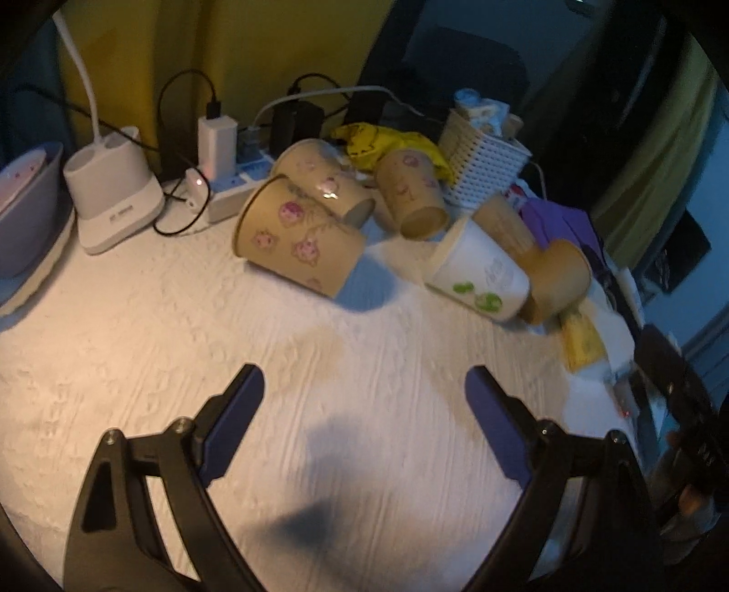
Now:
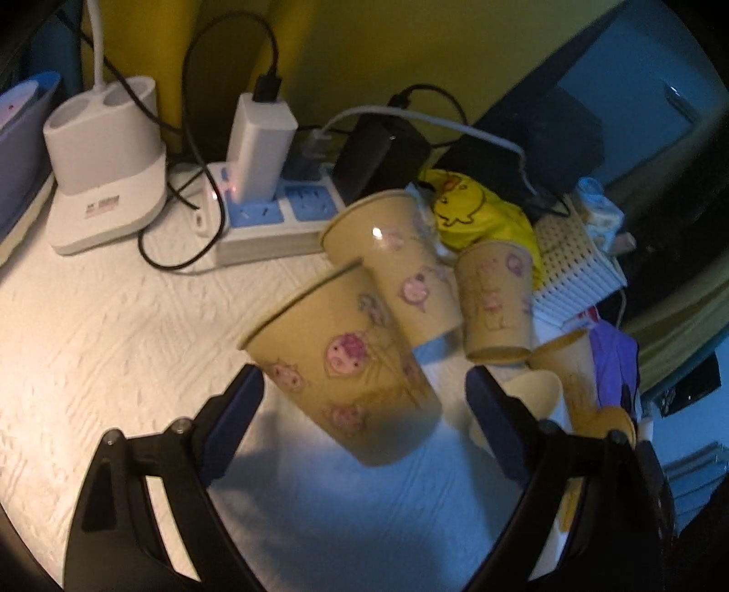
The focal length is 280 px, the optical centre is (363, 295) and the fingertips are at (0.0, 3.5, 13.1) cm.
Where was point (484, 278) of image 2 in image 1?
[392, 177]
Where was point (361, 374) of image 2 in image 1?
[303, 219]
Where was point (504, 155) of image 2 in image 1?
[376, 97]
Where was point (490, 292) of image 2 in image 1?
[398, 183]
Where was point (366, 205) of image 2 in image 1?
[287, 153]
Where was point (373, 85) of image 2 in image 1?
[276, 87]
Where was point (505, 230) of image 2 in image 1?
[400, 144]
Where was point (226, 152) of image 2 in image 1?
[197, 161]
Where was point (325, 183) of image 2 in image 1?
[266, 159]
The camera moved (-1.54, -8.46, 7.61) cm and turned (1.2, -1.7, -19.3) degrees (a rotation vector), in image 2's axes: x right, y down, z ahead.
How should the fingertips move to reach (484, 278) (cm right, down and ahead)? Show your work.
In image 1: (392, 177)
Lens distortion: too large to triangulate
Depth by eye ~ 19.4 cm
Right of the camera ~ 9.0 cm
Down from the camera ~ -1.3 cm
From the fingertips = (right, down, depth) - fingertips = (9.0, -1.3, 19.4) - (0.0, 3.5, 13.1) = (9.0, -4.8, 6.3) cm
Between the fingers? no
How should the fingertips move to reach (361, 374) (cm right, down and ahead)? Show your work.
In image 1: (303, 219)
Lens distortion: small
With the camera's turn undone = (303, 219) rotated by (-1.2, 1.7, 19.3) degrees = (339, 212)
Shift in y = 212 - 374 = -162 px
Pixels from centre = 212 - 295 = -83 px
Depth = (focal length * move down - pixels from centre * move ahead) / shift = (280 * (-8.46) - (-83) * 7.61) / (-162) = (-2368.8 - (-631.63)) / (-162) = -1737.17 / (-162) = 10.7 cm
Right of the camera = (x - centre x) * depth / focal length = (361 - 363) * 10.7 / 280 = -0.1 cm
Down from the camera = (y - centre y) * depth / focal length = (374 - 295) * 10.7 / 280 = 3.0 cm
From the fingertips = (right, down, depth) - fingertips = (-0.1, 3.0, 10.7) - (0.0, 3.5, 13.1) = (-0.1, -0.5, -2.4) cm
Between the fingers? yes
